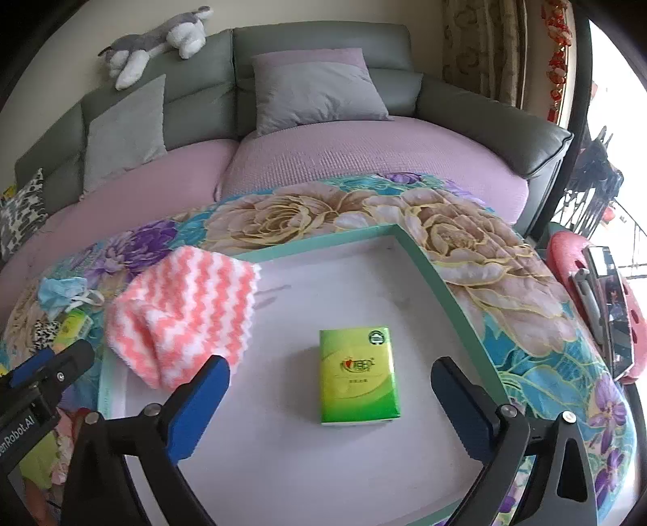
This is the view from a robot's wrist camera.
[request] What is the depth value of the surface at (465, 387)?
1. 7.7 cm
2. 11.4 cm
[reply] 1. 7.7 cm
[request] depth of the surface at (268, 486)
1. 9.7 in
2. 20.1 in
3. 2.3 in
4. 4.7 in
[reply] 4. 4.7 in
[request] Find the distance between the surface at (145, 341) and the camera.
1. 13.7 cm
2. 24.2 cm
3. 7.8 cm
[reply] 1. 13.7 cm
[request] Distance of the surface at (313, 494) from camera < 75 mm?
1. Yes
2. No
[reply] 2. No
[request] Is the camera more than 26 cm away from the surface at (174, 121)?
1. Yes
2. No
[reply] 1. Yes
